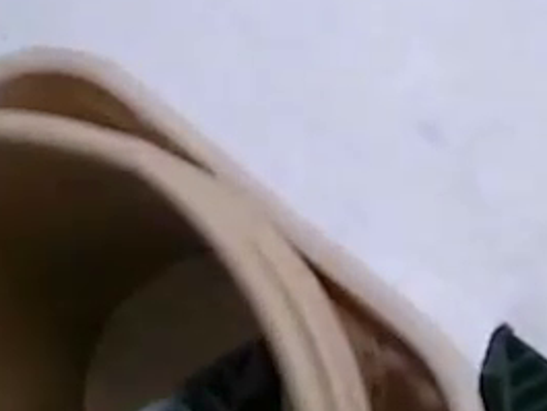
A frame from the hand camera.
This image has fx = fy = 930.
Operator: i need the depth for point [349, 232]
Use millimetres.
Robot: 256 millimetres, roughly.
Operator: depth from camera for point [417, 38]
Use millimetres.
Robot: It's roughly 262 millimetres from the lens.
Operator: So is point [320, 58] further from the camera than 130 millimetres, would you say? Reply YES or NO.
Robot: YES
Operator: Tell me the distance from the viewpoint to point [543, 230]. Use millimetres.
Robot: 242 millimetres or so.
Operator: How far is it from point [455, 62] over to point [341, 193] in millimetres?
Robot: The distance is about 48 millimetres.
